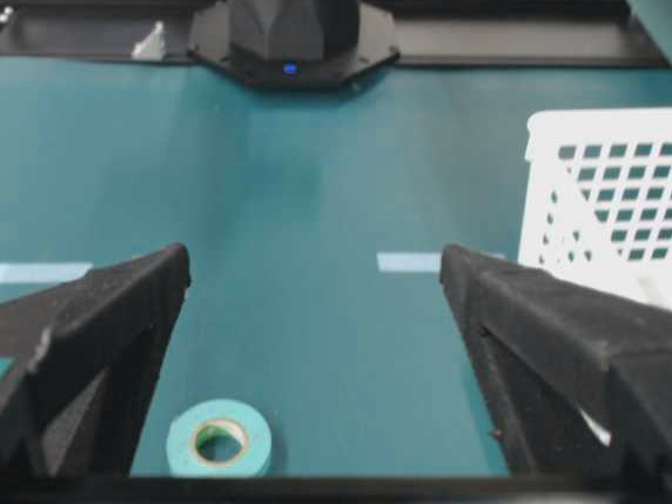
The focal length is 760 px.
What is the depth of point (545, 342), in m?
0.104
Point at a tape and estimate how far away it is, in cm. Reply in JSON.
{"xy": [213, 418], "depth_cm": 40.2}
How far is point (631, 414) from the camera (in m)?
0.082
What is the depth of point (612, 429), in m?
0.086
